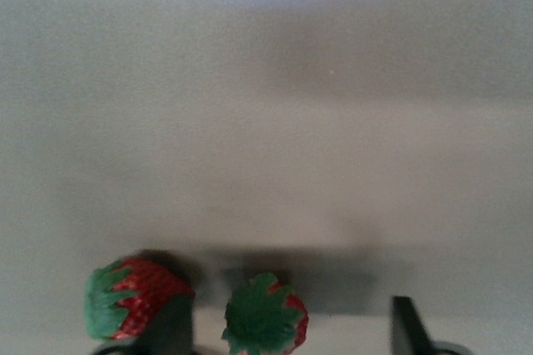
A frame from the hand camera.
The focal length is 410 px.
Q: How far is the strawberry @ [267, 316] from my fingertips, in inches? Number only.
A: 0.8
